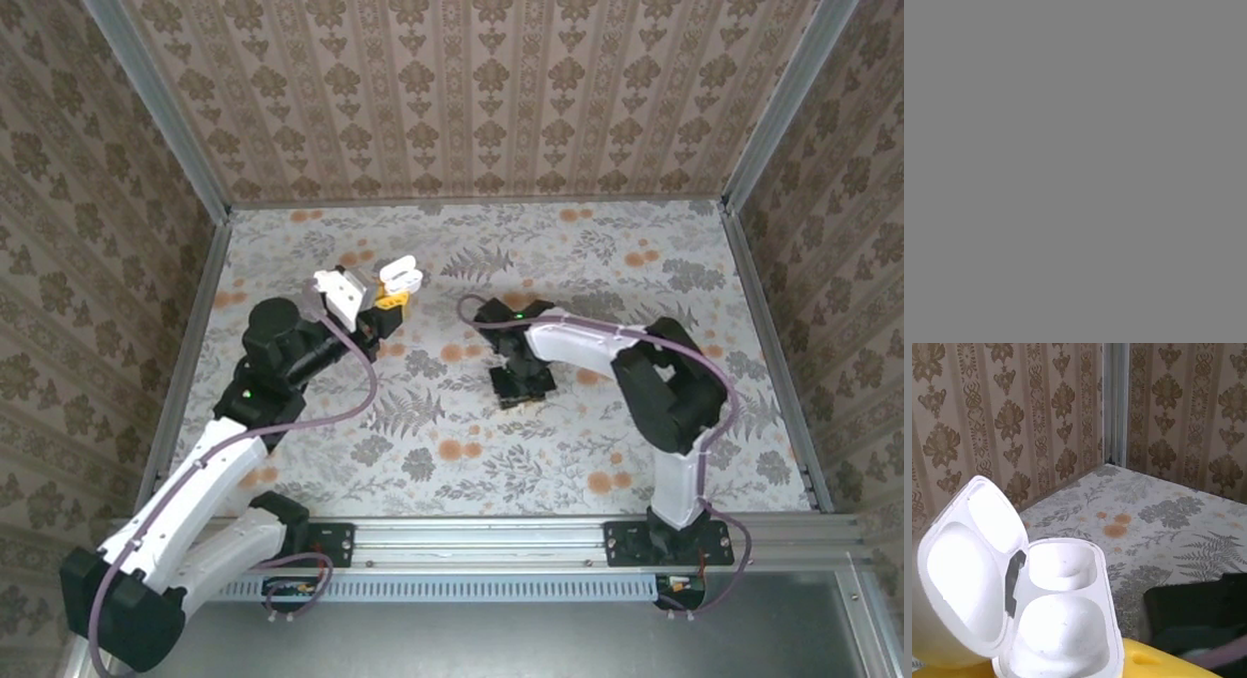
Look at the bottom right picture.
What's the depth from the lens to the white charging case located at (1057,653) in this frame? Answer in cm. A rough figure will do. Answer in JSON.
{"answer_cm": 7}
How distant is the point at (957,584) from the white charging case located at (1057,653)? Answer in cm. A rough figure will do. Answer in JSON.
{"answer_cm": 2}
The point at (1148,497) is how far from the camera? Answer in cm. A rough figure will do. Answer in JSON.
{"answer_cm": 80}
